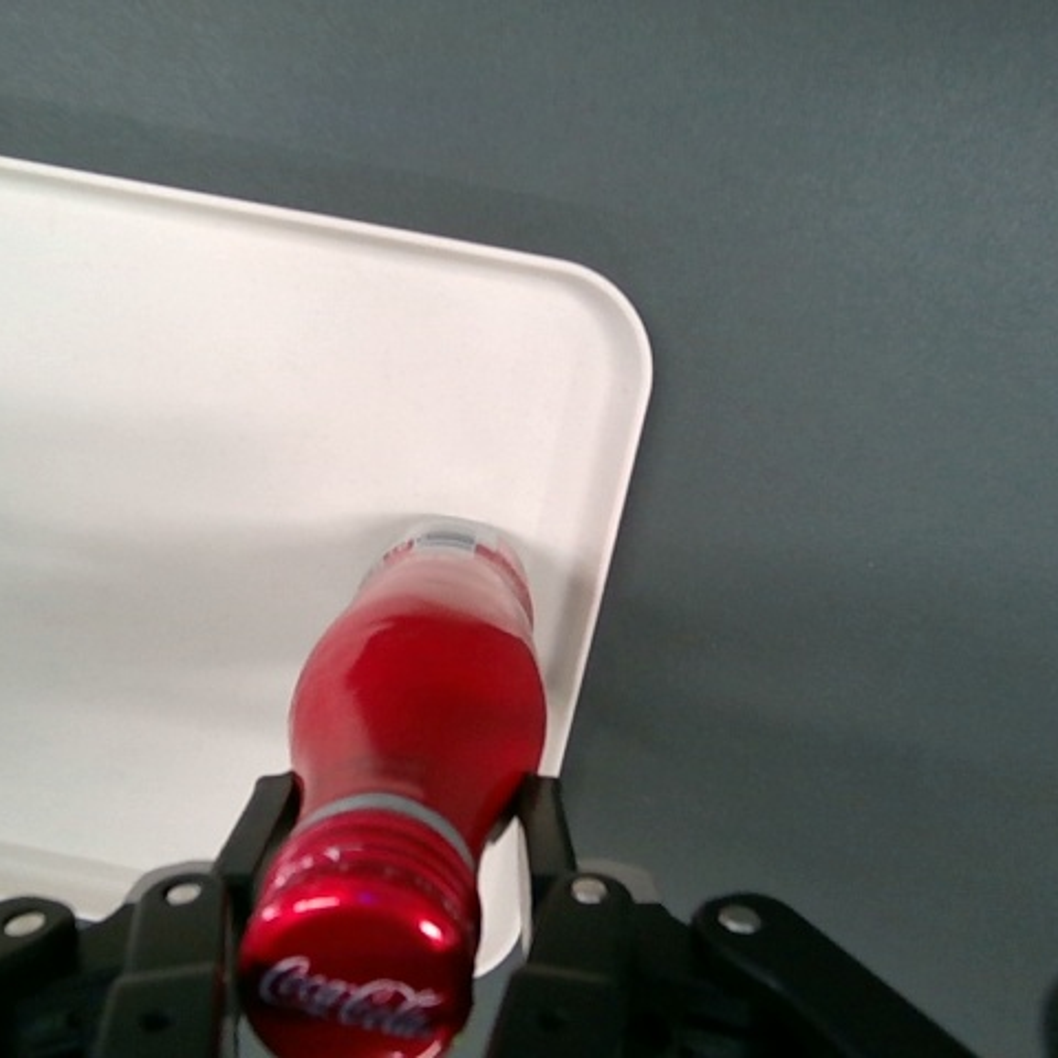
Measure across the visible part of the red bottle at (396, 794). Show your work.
Real size ≈ 3.6 cm
Endpoints: (296, 773), (498, 816)
Apparent size = √((498 - 296)² + (816 - 773)²) = 207 px
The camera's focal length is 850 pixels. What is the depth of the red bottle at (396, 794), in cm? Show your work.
Depth = focal length × real size / apparent size = 850 × 3.6 / 207 = 14.8 cm
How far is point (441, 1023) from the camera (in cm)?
11.2
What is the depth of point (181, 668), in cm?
30.9
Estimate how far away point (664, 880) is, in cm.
32.7
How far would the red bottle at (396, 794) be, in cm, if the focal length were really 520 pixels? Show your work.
Depth = focal length × real size / apparent size = 520 × 3.6 / 207 = 9.0 cm
